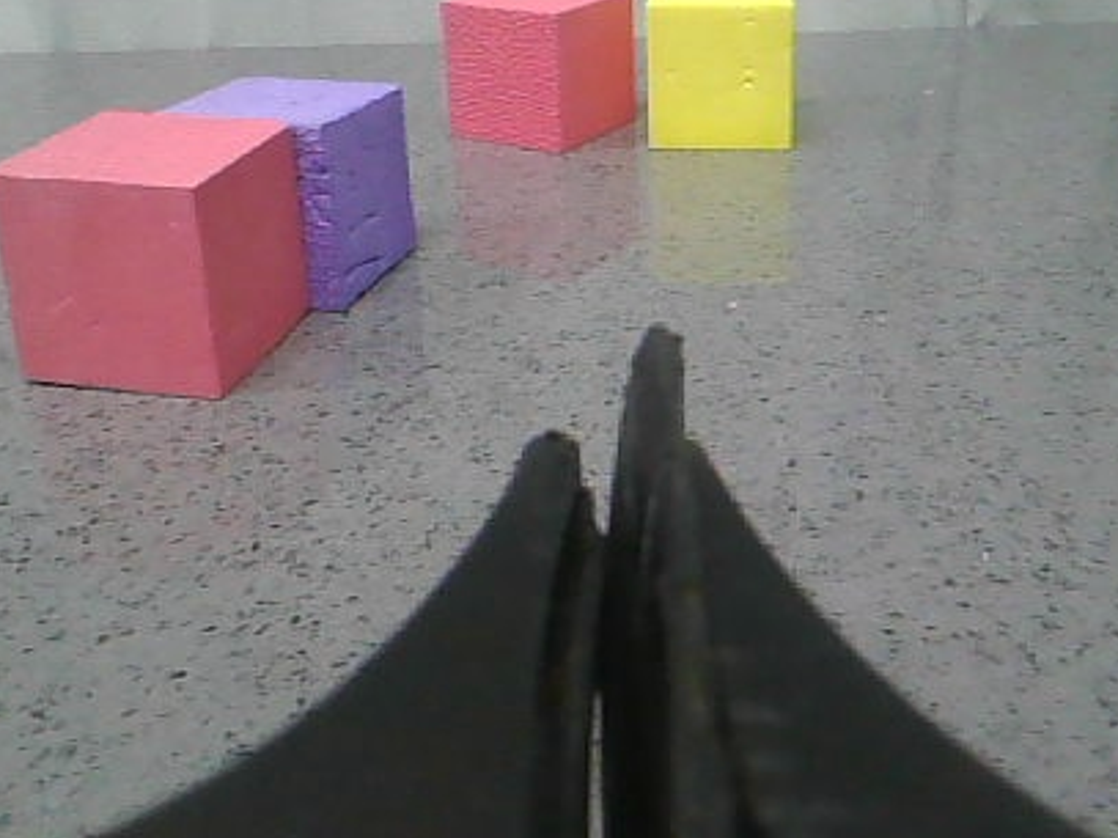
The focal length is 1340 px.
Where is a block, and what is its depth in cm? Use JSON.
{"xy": [146, 226], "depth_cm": 34.8}
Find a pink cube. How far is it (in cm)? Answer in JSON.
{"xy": [537, 53], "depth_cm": 55.7}
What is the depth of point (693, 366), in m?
0.376
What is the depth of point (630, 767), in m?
0.087
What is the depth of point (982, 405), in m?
0.351
